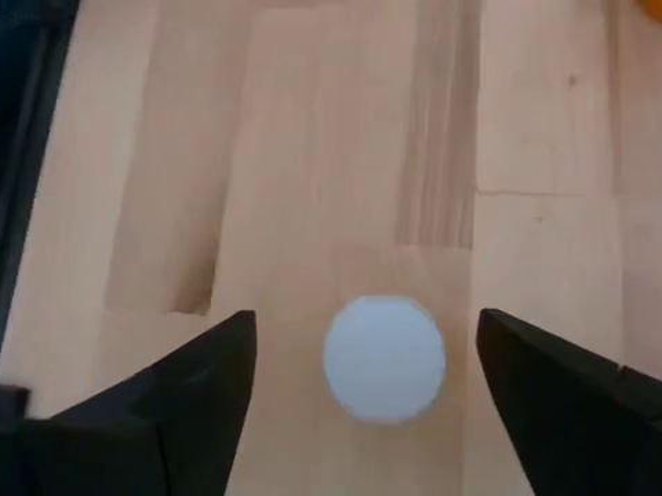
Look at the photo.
the white-capped bottle lateral offset	0.2cm right.
